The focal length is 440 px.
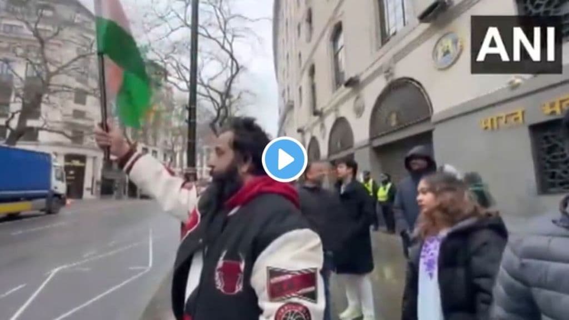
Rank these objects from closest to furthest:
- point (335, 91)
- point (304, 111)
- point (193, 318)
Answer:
point (193, 318) < point (335, 91) < point (304, 111)

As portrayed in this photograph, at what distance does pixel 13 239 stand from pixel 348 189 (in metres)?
12.7

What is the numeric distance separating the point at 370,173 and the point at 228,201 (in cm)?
1358

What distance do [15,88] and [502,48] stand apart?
27.9 metres

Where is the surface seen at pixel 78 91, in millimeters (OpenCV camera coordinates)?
(-12532, -4166, 26750)

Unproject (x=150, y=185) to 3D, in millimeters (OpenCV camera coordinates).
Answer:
(-724, 140, 2389)

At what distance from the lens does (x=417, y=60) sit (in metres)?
11.8

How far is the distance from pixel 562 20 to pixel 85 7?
1011cm

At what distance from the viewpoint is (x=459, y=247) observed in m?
2.45

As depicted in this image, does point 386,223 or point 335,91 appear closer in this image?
point 386,223

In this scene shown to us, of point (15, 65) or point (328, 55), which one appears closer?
point (328, 55)

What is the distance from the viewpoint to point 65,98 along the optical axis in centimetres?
3033

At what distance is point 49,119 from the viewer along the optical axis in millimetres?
41594

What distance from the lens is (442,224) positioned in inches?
105

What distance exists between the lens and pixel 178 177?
2.62m

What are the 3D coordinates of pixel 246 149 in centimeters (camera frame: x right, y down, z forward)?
(-16, -5, 187)

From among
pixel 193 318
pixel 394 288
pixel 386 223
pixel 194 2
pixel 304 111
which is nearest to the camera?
pixel 193 318

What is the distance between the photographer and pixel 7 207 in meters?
19.0

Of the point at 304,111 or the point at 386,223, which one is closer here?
the point at 386,223

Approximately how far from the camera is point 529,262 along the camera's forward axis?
1474 mm

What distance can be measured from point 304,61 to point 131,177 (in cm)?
2658

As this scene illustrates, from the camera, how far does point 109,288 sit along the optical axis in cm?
719

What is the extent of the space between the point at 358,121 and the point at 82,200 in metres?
34.8
